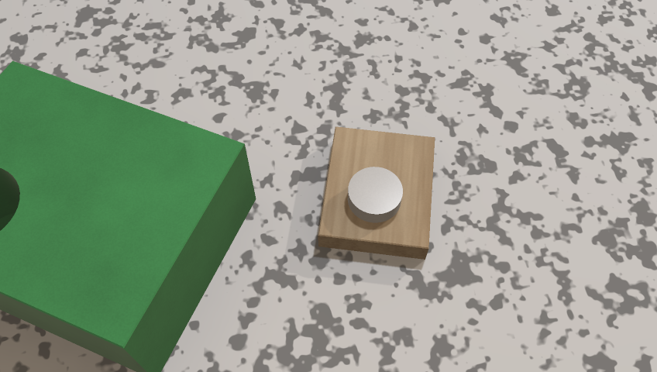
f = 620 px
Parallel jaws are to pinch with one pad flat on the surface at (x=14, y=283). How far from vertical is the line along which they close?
0 deg
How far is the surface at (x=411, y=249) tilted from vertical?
2 deg
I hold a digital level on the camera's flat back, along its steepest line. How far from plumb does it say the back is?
59 deg
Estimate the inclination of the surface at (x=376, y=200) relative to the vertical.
90 deg
